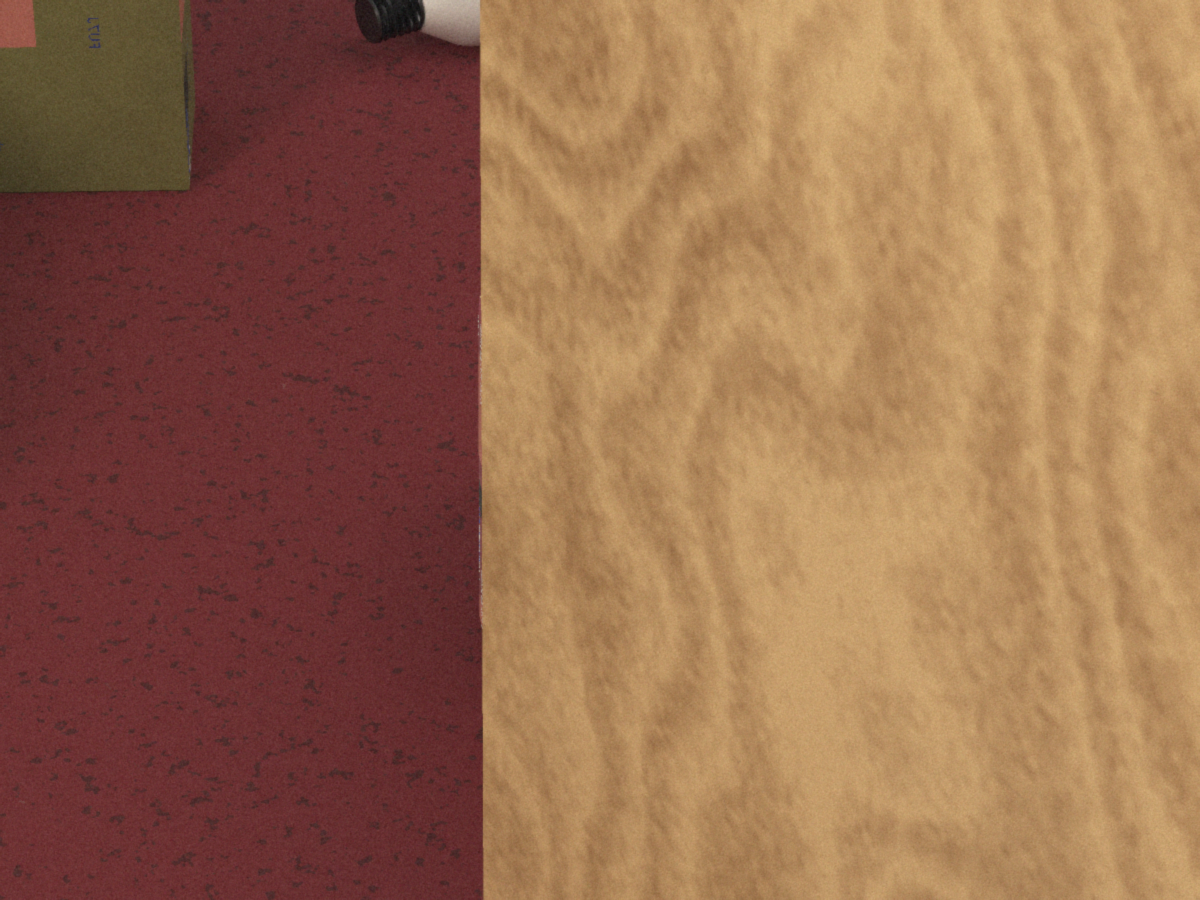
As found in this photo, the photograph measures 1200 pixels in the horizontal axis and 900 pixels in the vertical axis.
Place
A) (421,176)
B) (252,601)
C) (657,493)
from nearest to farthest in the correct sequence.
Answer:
(657,493) → (252,601) → (421,176)

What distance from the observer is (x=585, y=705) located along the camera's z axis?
599mm

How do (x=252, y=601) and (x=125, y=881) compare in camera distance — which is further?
(x=252, y=601)

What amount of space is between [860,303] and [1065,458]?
0.131 feet

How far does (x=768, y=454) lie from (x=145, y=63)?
358 mm

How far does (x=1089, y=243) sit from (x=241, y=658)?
0.330 metres

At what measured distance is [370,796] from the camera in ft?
2.360

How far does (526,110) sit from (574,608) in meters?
0.080

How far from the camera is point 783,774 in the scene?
0.552 metres

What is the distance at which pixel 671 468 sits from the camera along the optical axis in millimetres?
551

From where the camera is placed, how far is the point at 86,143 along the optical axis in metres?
0.865

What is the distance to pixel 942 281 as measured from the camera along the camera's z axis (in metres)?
0.477

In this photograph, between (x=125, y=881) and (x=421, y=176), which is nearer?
(x=125, y=881)

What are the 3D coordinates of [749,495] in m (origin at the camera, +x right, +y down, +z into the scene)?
(0.020, 0.006, 0.535)

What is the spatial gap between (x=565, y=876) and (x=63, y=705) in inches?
5.81

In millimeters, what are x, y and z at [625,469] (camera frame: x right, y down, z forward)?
(4, 3, 563)

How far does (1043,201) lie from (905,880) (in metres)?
0.117

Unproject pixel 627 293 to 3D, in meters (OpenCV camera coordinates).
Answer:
(0.004, -0.021, 0.545)

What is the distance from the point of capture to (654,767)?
0.586m

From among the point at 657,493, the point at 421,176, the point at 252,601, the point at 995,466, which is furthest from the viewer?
the point at 421,176

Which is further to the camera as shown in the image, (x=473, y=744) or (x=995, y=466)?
(x=473, y=744)

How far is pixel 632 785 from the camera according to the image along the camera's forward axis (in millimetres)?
594

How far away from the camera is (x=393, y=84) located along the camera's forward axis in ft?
2.989
